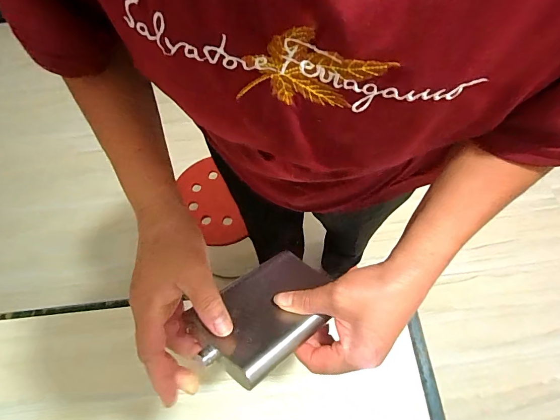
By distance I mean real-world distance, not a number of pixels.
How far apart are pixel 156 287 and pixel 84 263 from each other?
4.866 feet

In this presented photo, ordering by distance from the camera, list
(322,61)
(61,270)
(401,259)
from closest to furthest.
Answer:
(322,61) → (401,259) → (61,270)

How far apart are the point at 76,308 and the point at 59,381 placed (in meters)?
0.130

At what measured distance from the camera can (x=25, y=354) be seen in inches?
25.53

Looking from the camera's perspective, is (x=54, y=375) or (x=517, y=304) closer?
(x=54, y=375)

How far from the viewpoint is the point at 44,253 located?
4.831 feet

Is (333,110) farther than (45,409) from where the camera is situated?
No

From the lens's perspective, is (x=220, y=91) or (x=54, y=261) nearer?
(x=220, y=91)

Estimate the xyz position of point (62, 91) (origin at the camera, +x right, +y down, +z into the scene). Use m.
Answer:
(-1.301, -0.705, 2.113)

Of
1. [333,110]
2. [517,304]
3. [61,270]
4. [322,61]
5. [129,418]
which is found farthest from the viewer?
[61,270]

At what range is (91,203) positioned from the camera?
1623 millimetres

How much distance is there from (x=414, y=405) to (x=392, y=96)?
23.19 inches

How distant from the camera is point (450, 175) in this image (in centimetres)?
28.3

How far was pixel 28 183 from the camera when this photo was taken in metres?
1.701

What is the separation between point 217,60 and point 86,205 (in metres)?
1.650

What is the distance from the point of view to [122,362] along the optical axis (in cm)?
64.3

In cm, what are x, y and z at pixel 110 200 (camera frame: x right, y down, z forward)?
(-79.6, -4.6, 165.8)

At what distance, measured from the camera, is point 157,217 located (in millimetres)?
278

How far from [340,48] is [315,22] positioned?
1.8 centimetres

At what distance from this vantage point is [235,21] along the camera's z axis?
0.567 feet

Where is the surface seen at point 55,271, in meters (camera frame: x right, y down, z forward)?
(-0.927, 0.252, 1.459)

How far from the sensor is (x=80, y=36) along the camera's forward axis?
0.267 m

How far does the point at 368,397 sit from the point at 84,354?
521 mm
